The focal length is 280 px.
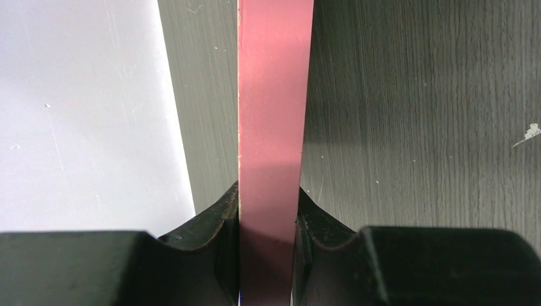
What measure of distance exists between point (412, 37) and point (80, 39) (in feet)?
1.94

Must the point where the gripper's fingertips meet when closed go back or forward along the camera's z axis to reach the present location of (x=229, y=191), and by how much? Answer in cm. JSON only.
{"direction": "back", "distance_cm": 2.1}

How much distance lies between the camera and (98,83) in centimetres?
55.8

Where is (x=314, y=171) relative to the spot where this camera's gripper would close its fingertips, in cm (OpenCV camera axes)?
(5.8, 0.3, 19.8)

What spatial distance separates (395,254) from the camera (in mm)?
33

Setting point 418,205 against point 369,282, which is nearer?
point 369,282

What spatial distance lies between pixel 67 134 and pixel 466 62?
63.4 cm

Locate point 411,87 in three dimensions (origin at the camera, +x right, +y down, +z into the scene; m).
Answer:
(0.123, -0.059, 0.239)

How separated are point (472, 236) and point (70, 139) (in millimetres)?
653

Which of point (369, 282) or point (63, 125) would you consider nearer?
point (369, 282)

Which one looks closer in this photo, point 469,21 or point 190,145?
point 469,21

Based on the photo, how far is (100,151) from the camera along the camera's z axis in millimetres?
568

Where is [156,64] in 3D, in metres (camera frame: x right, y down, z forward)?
(-0.260, -0.208, 0.627)

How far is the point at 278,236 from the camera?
0.10m

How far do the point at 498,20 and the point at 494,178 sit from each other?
0.373 feet

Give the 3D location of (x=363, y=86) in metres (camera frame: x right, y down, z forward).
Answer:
(0.093, -0.068, 0.272)

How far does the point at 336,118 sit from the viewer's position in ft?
1.00

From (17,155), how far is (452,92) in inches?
25.90

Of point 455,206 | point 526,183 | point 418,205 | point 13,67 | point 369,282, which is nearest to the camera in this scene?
point 369,282

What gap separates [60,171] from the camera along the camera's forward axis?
1.734 feet

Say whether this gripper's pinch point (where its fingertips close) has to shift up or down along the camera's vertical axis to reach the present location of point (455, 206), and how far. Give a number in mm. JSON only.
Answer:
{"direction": "down", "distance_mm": 26}

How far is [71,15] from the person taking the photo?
524mm

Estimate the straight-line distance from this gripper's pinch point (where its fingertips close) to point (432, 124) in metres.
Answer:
0.17

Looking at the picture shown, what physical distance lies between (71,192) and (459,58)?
0.65 m

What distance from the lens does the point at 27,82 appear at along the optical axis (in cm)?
49.0

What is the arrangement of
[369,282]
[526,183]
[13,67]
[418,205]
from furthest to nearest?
[13,67] → [418,205] → [526,183] → [369,282]

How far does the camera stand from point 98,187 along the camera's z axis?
0.57m
